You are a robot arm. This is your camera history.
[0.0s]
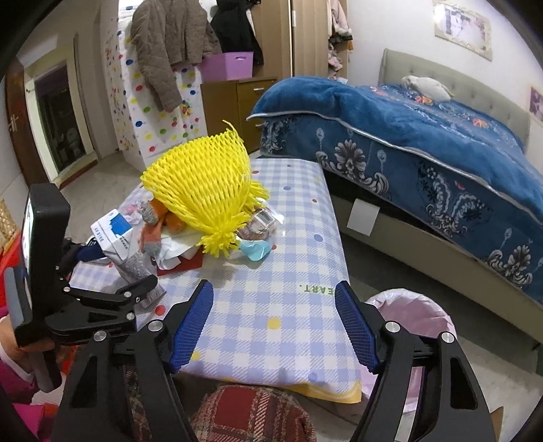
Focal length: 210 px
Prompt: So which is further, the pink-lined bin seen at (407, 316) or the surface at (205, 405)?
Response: pink-lined bin seen at (407, 316)

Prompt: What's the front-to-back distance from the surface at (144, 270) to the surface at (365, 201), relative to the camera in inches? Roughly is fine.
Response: 15

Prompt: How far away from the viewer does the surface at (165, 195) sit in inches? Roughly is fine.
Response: 9

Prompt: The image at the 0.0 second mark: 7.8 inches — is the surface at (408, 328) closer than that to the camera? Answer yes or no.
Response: No.

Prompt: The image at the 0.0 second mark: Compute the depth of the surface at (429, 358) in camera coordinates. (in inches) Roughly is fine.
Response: 2

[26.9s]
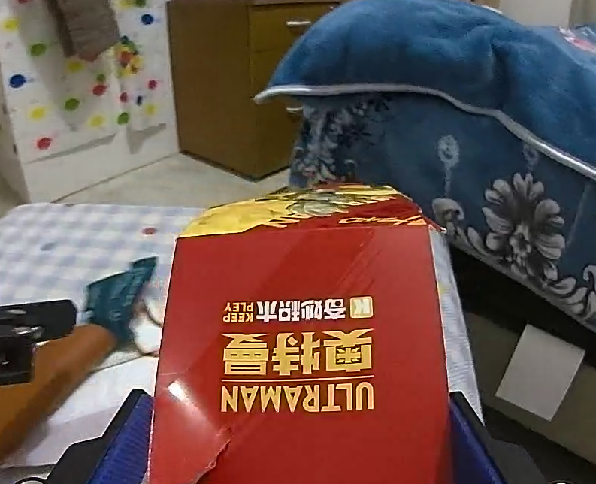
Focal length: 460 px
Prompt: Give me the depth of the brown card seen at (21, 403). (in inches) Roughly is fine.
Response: 8

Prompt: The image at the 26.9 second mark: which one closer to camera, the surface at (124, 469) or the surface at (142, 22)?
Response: surface at (124, 469)

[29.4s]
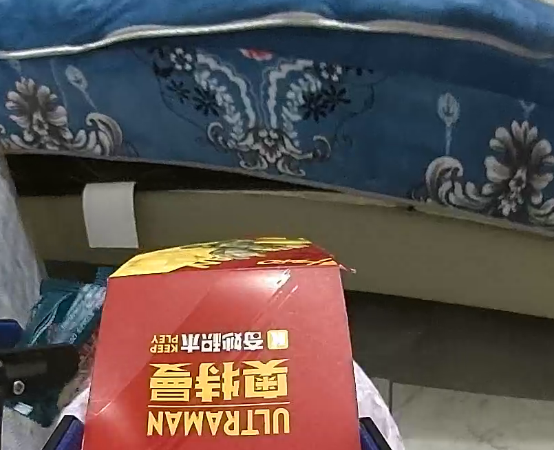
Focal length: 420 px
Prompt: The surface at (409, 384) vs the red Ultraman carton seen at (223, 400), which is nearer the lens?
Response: red Ultraman carton seen at (223, 400)

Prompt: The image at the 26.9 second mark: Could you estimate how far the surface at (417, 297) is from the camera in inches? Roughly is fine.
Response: 5

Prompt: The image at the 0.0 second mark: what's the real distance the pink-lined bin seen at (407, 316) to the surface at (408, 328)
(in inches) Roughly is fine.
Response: 2

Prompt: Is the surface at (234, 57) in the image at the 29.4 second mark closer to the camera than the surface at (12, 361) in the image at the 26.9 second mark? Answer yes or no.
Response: No.

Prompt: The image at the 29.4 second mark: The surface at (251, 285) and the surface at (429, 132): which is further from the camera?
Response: surface at (429, 132)

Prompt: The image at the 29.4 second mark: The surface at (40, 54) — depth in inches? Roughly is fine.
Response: 17

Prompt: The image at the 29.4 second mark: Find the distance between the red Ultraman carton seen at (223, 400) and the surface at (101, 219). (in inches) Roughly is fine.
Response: 21

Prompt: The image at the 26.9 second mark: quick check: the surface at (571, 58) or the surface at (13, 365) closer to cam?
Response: surface at (13, 365)

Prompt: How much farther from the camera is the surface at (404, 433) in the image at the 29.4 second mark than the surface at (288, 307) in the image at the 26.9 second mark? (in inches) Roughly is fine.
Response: 17

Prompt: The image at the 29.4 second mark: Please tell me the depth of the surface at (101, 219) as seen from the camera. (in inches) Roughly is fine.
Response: 23

